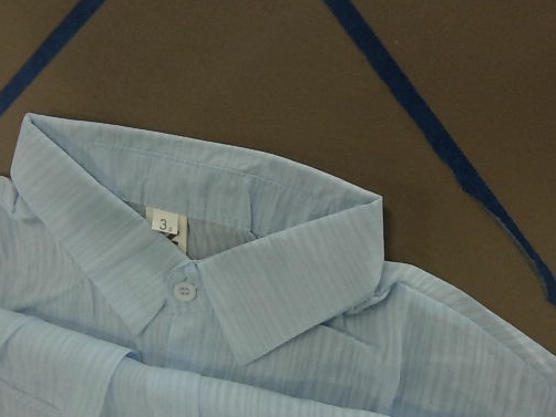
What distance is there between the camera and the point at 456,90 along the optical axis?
234 millimetres

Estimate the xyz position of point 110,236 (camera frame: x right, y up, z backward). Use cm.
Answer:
(-9.6, -1.6, -29.3)

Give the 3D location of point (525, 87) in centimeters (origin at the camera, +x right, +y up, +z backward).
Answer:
(11.0, 5.4, -22.7)

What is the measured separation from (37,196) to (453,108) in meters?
0.233

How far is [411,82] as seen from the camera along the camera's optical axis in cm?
23.8

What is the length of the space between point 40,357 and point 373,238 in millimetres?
222

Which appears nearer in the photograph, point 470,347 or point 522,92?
point 522,92

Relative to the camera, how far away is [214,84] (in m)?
0.262

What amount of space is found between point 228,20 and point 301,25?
37mm

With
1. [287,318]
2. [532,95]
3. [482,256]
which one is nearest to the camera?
[532,95]

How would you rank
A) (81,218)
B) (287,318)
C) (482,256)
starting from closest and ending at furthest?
(482,256), (287,318), (81,218)

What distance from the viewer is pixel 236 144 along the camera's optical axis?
10.45 inches

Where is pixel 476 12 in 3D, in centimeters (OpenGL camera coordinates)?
(8.7, 8.6, -22.6)

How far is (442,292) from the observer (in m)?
0.253

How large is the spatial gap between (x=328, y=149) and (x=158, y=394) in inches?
6.92

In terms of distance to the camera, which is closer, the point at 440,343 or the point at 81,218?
the point at 440,343

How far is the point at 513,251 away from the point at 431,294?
0.143 feet

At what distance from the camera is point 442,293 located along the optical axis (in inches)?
9.95

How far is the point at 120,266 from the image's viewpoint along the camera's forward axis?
0.295 metres

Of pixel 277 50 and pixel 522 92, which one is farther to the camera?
pixel 277 50

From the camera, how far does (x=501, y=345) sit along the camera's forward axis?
0.250 m

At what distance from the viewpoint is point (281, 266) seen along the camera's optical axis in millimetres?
268

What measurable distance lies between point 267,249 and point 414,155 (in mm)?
88
